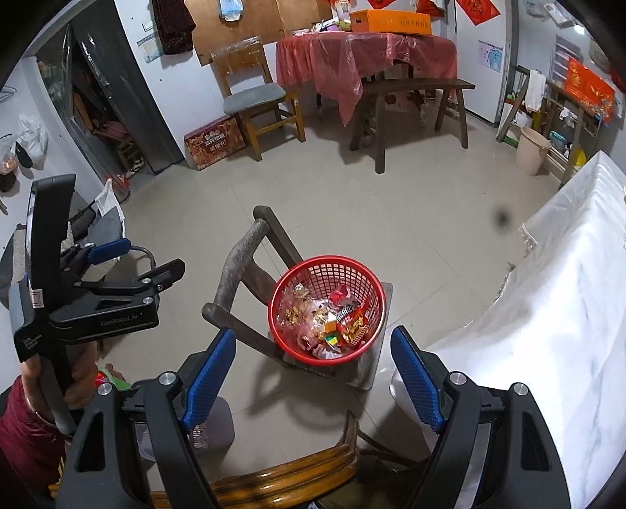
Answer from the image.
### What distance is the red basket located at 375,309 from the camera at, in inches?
17.3

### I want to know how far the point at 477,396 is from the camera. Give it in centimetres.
6.0

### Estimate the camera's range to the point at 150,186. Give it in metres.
1.669

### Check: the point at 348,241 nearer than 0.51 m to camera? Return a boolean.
False

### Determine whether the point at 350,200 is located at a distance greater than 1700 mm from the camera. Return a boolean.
False

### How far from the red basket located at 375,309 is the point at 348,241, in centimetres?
61.7

